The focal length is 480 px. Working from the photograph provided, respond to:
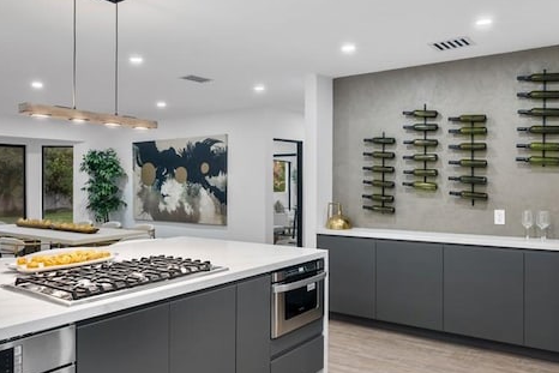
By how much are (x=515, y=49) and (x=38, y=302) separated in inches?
165

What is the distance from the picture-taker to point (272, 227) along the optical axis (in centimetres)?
775

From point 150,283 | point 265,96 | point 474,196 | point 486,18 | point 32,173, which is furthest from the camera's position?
point 32,173

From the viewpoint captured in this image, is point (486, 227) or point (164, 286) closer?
point (164, 286)

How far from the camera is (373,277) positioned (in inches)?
181

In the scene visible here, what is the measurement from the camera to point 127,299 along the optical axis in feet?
6.37

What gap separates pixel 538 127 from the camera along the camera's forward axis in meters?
4.20

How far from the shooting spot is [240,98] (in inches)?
272

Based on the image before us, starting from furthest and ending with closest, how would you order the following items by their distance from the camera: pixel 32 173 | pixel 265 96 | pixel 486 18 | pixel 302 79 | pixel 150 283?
pixel 32 173
pixel 265 96
pixel 302 79
pixel 486 18
pixel 150 283

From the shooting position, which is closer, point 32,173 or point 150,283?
point 150,283

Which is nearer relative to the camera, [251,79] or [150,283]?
[150,283]

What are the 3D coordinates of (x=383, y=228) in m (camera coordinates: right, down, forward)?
(1.08, 0.44, 5.07)

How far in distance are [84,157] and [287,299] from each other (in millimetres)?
7721

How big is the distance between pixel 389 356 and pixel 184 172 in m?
5.64

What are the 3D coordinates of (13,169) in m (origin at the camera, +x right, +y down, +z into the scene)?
(-5.40, -0.34, 9.60)

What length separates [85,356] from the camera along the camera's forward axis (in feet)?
5.82

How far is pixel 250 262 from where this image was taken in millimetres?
2846

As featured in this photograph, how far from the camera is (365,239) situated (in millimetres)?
4647

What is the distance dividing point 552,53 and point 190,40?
307 centimetres

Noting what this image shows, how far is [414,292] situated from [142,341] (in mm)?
3009

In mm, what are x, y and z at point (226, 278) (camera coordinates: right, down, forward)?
(-276, 476, 2462)

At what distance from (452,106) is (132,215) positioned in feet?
22.3

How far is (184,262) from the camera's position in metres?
2.63
